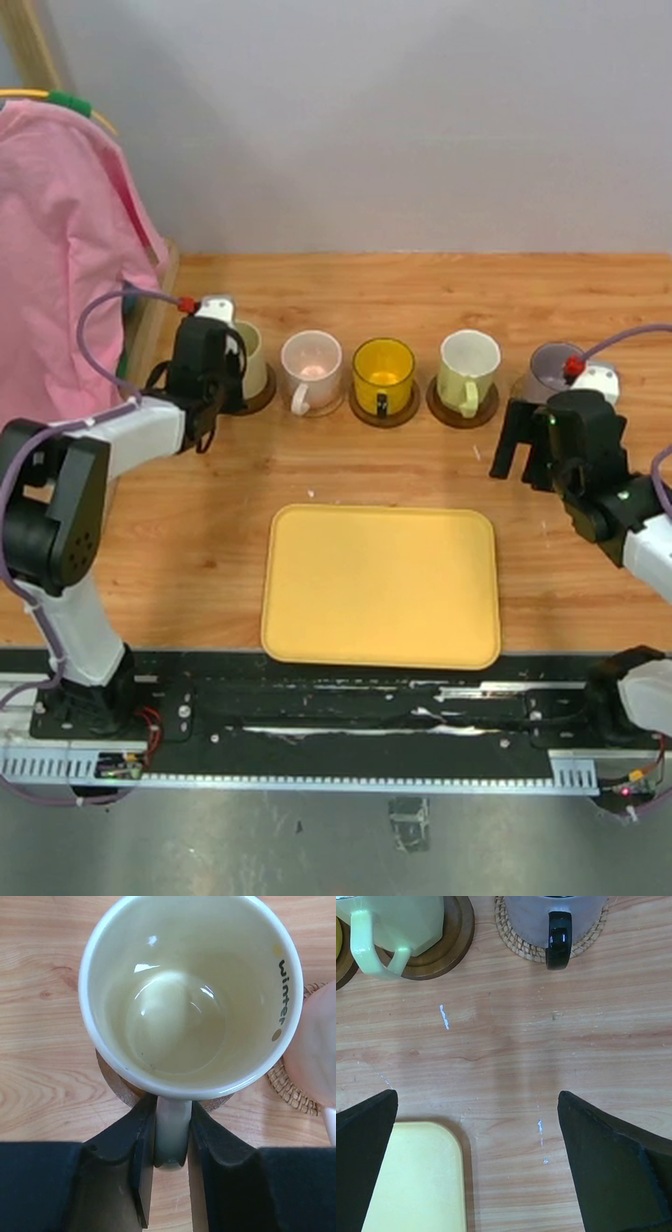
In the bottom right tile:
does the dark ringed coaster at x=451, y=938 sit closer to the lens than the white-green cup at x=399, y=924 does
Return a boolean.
False

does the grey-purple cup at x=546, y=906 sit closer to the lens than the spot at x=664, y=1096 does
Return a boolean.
True

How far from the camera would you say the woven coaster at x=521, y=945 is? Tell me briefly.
Depth: 26.2 cm.

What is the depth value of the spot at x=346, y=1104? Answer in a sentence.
That's 27.7 cm.

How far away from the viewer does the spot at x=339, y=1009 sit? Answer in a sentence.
That's 28.1 cm.

